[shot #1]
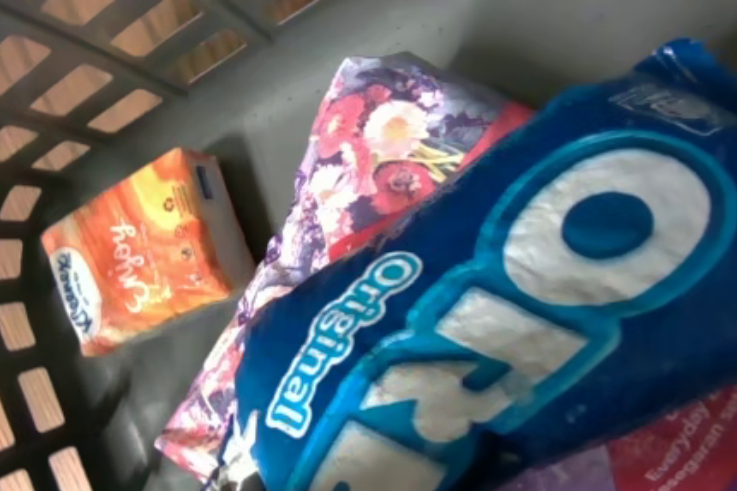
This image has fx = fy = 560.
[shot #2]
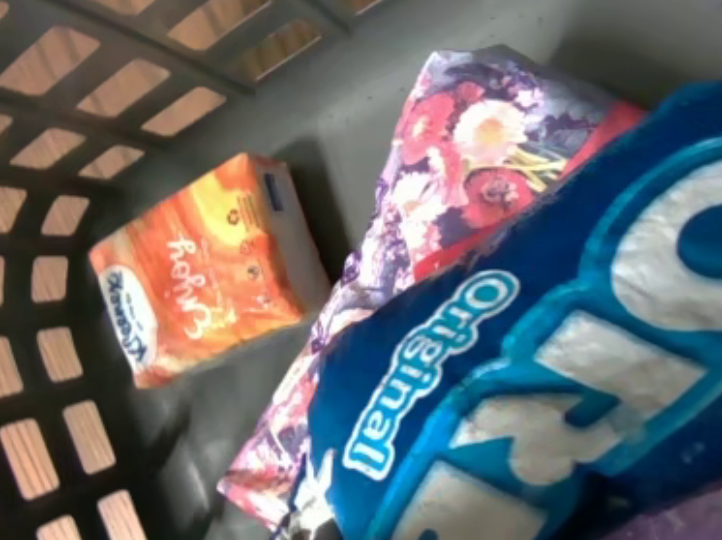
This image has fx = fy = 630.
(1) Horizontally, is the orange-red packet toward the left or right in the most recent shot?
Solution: Left
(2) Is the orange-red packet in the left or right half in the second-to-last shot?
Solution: Left
